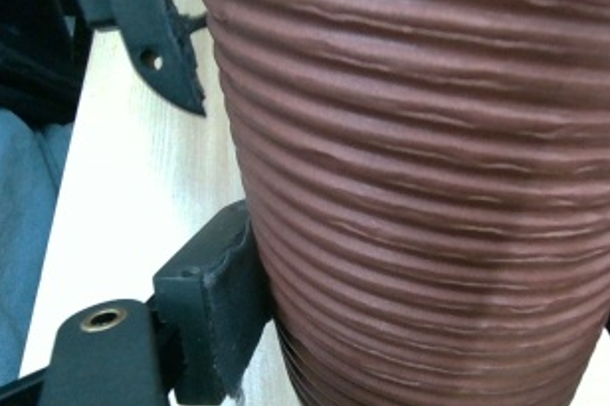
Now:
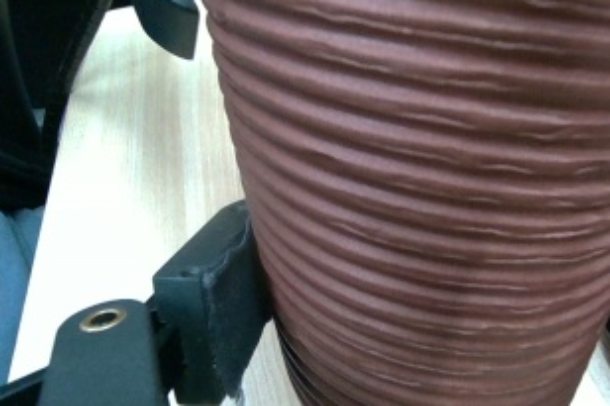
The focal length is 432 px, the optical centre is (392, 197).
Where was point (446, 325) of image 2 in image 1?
moved
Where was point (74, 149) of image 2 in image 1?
[106, 63]
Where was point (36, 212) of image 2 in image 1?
[66, 130]
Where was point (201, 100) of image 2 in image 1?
hidden
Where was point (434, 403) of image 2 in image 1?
moved
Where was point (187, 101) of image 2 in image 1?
hidden
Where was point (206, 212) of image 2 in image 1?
hidden
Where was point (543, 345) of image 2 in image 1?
on the gripper
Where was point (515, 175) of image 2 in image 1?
on the gripper
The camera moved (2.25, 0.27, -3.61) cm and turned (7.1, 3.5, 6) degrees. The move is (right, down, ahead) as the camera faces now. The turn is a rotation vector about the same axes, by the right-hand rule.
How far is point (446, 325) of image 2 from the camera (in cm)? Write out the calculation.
Match in image 1: it moved, so can't triangulate
Depth ≈ 6.0 cm
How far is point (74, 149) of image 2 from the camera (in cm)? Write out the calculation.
Match in image 1: (106, 63)
Lens distortion: small
Without the rotation = (106, 63) rotated by (-7.1, -3.5, -6) degrees = (65, 147)
Disparity in x = 65 - 74 = -9 px, too small to triangulate
Depth ≈ 28.5 cm
